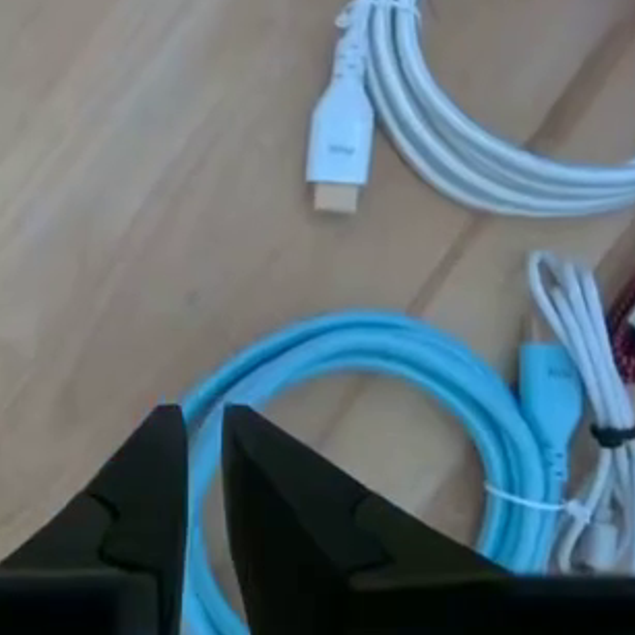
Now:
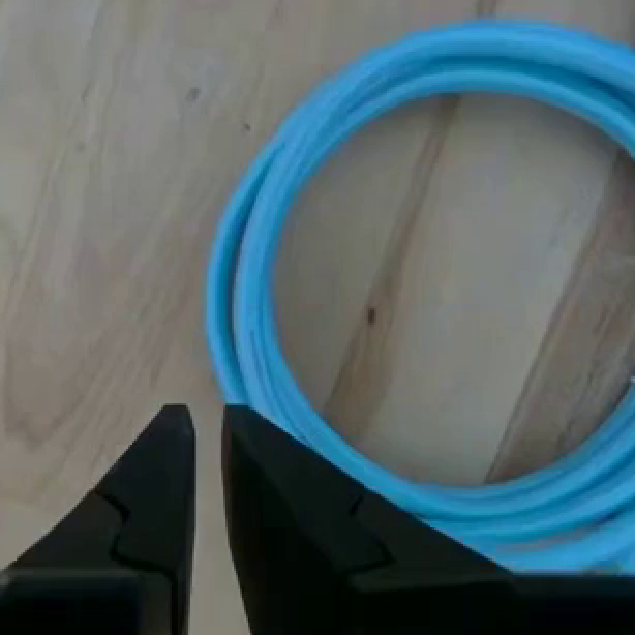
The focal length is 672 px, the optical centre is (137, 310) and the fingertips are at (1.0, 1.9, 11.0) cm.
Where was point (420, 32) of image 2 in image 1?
[360, 309]
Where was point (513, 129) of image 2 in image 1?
[405, 404]
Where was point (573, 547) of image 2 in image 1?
out of view
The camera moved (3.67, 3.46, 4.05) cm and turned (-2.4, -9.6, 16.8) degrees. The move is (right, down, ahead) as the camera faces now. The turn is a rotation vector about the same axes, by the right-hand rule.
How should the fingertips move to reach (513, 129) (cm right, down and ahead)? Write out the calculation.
In image 1: (405, 404)
Lens distortion: small
Without the rotation = (405, 404) rotated by (2.4, 9.6, -16.8) degrees = (557, 277)
Parallax in y = 277 - 129 = 148 px
Pixels from centre = 277 - 310 = -33 px
Depth = (focal length · move down - pixels from centre · move ahead) / parallax = (672 · 3.46 - (-33) · 4.05) / 148 = (2325.12 - (-133.65)) / 148 = 2458.77 / 148 = 16.6 cm
Right of the camera = (x - centre x) · depth / focal length = (513 - 137) · 16.6 / 672 = 9.3 cm
Down from the camera = (y - centre y) · depth / focal length = (129 - 310) · 16.6 / 672 = -4.5 cm
Offset = (right, down, depth) - fingertips = (9.3, -4.5, 16.6) - (1.0, 1.9, 11.0) = (8.3, -6.4, 5.6) cm
Between the fingers? no
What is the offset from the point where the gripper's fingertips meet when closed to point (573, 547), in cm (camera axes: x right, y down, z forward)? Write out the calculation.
In image 1: out of view, so can't triangulate
Estimated depth ≈ 16.1 cm
Right of the camera ≈ 10.6 cm
Down from the camera ≈ 5.7 cm
Offset = (right, down, depth) - fingertips = (10.6, 5.7, 16.1) - (1.0, 1.9, 11.0) = (9.6, 3.8, 5.1) cm
Between the fingers? no
